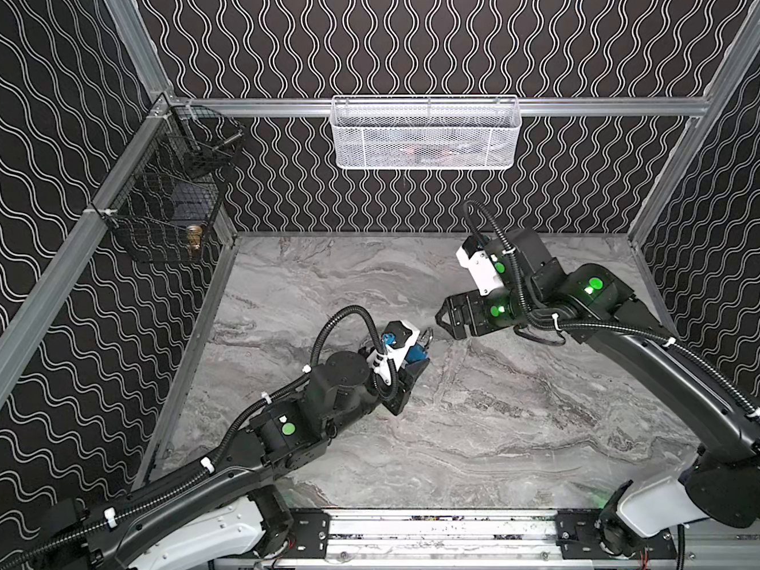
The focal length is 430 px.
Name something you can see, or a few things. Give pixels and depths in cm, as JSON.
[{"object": "aluminium base rail", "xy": [356, 538], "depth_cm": 76.7}, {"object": "white mesh basket", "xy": [487, 141], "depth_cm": 88.3}, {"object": "black wire basket", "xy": [160, 209], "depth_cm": 94.2}]
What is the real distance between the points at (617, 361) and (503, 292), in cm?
17.1
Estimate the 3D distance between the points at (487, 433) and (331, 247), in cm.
64.2
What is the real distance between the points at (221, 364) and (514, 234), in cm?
75.5
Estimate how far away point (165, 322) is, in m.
0.958
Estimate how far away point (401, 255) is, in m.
1.186
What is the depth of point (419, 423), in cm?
88.8
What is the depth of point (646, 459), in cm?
83.9
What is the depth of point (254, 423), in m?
0.531
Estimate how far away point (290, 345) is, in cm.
100.4
